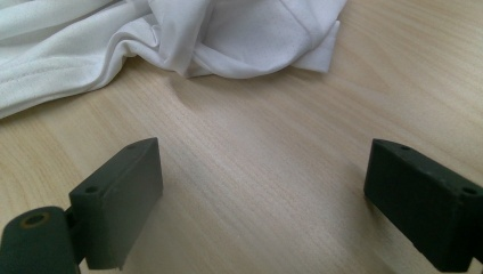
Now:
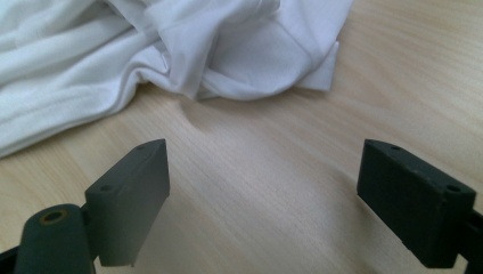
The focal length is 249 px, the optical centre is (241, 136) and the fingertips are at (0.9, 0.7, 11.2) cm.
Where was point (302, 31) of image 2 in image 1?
[302, 7]
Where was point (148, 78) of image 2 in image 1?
[136, 51]
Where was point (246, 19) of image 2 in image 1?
out of view
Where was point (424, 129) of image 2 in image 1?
[423, 116]
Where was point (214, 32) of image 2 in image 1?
[208, 3]
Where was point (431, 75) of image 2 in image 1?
[432, 62]
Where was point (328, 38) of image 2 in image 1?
[329, 16]
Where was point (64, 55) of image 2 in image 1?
[44, 22]
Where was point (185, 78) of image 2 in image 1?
[174, 51]
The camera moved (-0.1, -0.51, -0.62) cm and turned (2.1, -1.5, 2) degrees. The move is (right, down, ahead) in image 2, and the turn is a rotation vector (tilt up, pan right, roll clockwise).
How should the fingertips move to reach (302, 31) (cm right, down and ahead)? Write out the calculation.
Match in image 1: (302, 7)
Lens distortion: small
Without the rotation = (302, 7) rotated by (-2.1, 1.5, -2) degrees = (303, 15)
Disparity in y = 15 - 31 = -16 px
Pixels from centre = 15 - 136 = -121 px
Depth = (focal length · move down - pixels from centre · move ahead) / disparity = (249 · (-0.51) - (-121) · (-0.62)) / (-16) = (-126.99 - 75.02) / (-16) = -202.01 / (-16) = 12.6 cm
Right of the camera = (x - centre x) · depth / focal length = (302 - 241) · 12.6 / 249 = 3.1 cm
Down from the camera = (y - centre y) · depth / focal length = (31 - 136) · 12.6 / 249 = -5.3 cm
From the fingertips = (right, down, depth) - fingertips = (3.1, -5.3, 12.6) - (0.9, 0.7, 11.2) = (2.2, -6.0, 1.4) cm
Would closing now pinch that exact spot? no
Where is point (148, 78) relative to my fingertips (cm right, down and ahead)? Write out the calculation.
Match in image 1: (136, 51)
Lens distortion: small
Without the rotation = (136, 51) rotated by (-2.1, 1.5, -2) degrees = (142, 65)
Disparity in y = 65 - 78 = -13 px
Pixels from centre = 65 - 136 = -71 px
Depth = (focal length · move down - pixels from centre · move ahead) / disparity = (249 · (-0.51) - (-71) · (-0.62)) / (-13) = (-126.99 - 44.02) / (-13) = -171.01 / (-13) = 13.2 cm
Right of the camera = (x - centre x) · depth / focal length = (148 - 241) · 13.2 / 249 = -4.9 cm
Down from the camera = (y - centre y) · depth / focal length = (78 - 136) · 13.2 / 249 = -3.1 cm
From the fingertips = (right, down, depth) - fingertips = (-4.9, -3.1, 13.2) - (0.9, 0.7, 11.2) = (-5.8, -3.8, 2.0) cm
Would closing now pinch that exact spot? no
